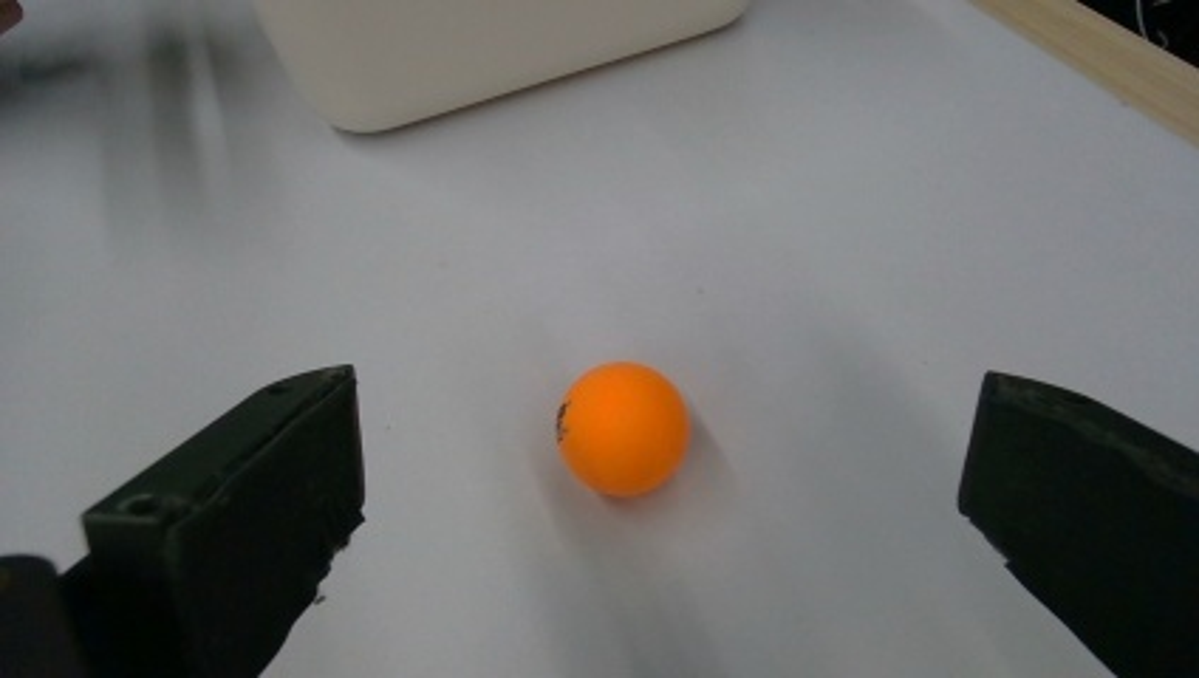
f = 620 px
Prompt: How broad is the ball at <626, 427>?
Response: Around 3.7 cm

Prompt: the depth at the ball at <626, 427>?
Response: Around 16.6 cm

